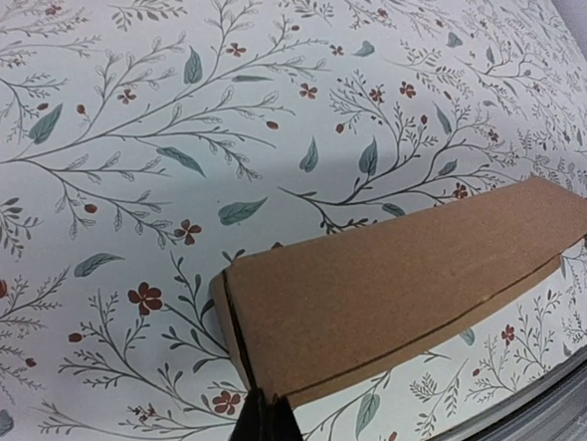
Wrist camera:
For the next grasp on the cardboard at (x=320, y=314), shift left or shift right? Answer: right
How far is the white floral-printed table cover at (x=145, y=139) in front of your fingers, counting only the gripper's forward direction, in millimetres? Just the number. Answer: 145
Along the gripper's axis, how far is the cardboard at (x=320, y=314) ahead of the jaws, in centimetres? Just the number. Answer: 2.5
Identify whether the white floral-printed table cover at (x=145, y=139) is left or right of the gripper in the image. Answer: left
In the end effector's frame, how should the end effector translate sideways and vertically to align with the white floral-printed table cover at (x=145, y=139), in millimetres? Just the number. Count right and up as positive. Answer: -77, 53
